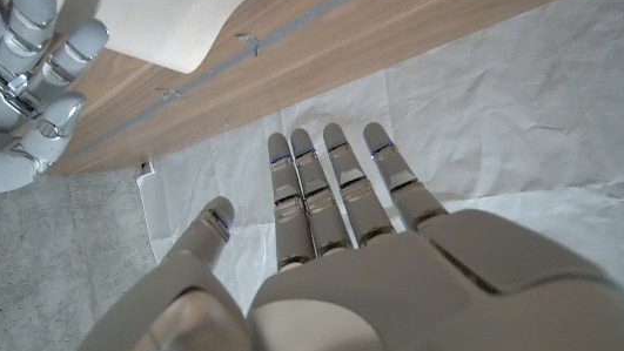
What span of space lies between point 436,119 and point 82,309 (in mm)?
1027

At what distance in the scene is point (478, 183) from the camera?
0.410 meters

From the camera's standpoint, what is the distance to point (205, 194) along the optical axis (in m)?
0.751

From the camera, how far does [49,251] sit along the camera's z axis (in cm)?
66.8

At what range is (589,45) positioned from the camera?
377 millimetres

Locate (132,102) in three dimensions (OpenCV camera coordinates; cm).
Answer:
(-27.6, -10.3, 37.9)

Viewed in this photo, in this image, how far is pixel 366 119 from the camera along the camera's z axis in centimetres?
51.4

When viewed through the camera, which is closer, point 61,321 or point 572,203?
point 572,203

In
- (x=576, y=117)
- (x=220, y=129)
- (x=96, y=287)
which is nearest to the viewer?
(x=576, y=117)

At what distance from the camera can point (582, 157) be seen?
0.364m

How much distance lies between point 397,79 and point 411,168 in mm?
151

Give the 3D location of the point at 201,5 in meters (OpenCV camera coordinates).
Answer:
(-0.099, -0.139, 0.228)

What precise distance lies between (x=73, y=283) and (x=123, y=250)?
0.154 meters

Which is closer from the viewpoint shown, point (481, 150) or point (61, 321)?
point (481, 150)

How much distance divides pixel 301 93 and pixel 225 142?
0.284 m

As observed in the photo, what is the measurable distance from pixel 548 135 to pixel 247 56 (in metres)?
0.413

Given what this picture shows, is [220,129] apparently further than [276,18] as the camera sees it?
Yes

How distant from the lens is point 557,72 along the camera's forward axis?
1.274 feet

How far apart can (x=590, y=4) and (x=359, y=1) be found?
1.070ft

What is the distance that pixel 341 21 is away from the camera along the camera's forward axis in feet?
1.032

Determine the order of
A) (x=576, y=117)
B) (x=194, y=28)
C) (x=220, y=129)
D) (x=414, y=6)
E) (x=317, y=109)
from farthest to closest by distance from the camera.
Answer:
(x=220, y=129) → (x=317, y=109) → (x=576, y=117) → (x=414, y=6) → (x=194, y=28)

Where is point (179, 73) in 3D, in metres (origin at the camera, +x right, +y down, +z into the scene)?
(-0.176, -0.123, 0.332)

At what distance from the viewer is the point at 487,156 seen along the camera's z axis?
0.411 metres
